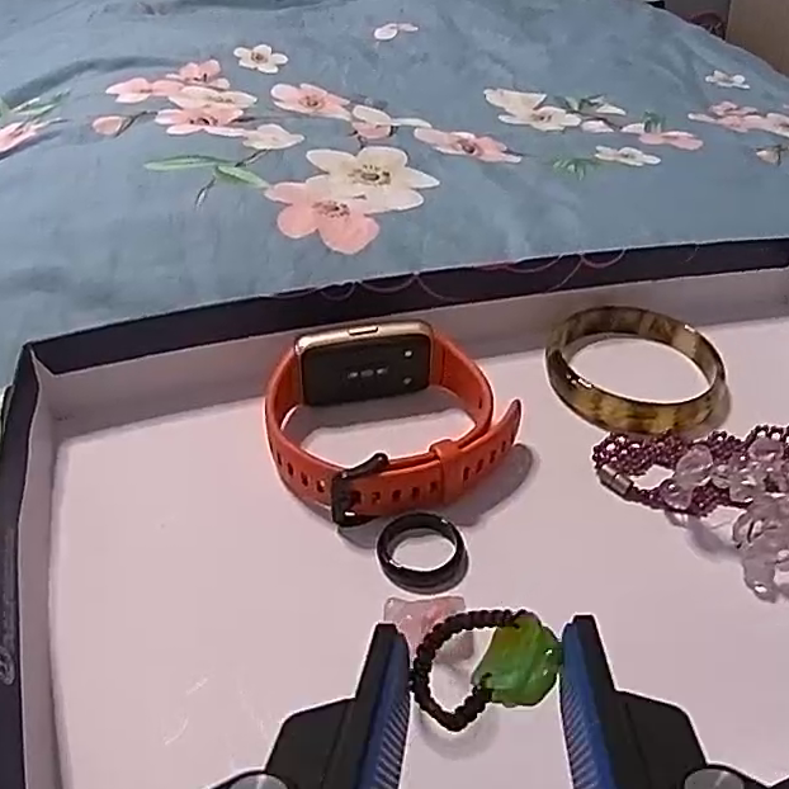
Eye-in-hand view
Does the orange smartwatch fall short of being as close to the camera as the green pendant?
Yes
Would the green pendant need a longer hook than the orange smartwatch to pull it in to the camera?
No
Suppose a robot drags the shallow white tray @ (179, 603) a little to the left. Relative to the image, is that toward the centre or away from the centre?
Away from the centre
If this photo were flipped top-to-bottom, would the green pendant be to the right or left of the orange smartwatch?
Right
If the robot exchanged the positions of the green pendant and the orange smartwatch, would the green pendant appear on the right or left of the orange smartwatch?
Left
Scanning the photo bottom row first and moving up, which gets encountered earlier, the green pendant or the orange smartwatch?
The green pendant
